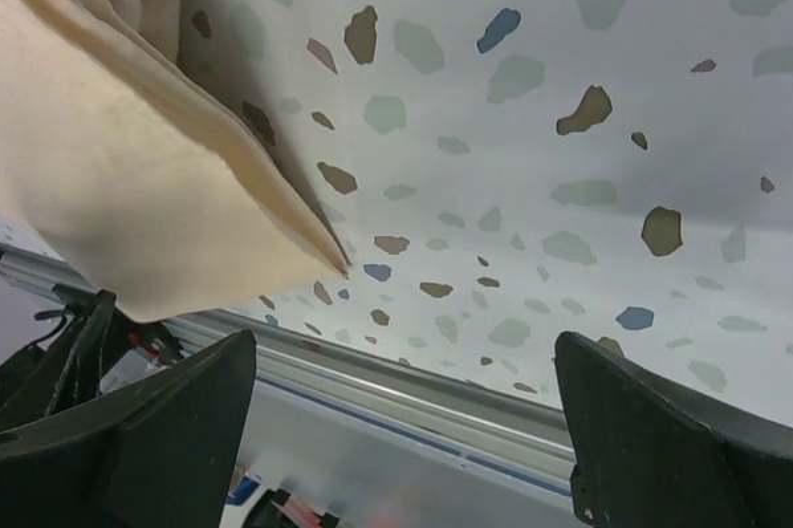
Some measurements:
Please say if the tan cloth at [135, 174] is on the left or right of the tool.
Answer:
left
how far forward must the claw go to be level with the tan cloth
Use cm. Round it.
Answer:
7
